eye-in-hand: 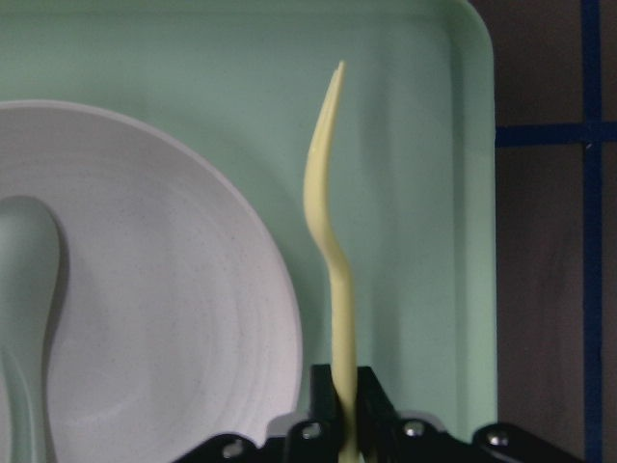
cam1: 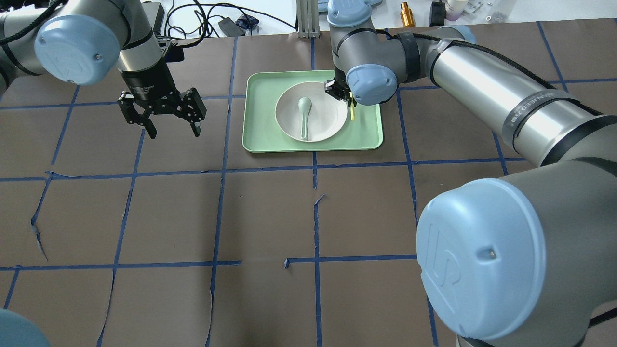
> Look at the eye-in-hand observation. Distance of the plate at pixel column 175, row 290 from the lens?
Approximately 194mm
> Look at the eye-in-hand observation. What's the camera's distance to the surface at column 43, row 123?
Approximately 169mm
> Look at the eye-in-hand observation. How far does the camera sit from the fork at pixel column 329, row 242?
Approximately 156mm
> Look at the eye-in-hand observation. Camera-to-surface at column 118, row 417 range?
Approximately 193mm
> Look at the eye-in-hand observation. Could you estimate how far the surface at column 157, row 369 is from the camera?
Approximately 195mm
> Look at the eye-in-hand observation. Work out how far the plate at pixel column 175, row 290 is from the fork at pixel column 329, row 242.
Approximately 79mm
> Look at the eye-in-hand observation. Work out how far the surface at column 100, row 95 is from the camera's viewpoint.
Approximately 188mm
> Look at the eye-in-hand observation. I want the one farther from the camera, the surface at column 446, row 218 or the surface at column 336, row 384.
The surface at column 446, row 218
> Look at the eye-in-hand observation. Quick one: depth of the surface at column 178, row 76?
Approximately 191mm
